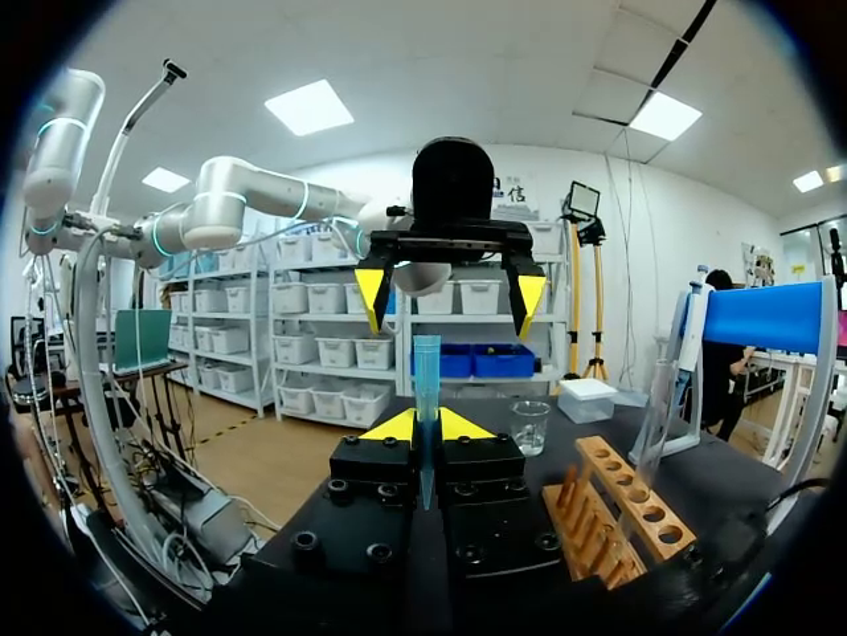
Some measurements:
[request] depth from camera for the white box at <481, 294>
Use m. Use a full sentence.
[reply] The white box at <481, 294> appears at a camera distance of 1.872 m.
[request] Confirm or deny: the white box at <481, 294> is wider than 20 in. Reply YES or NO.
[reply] NO.
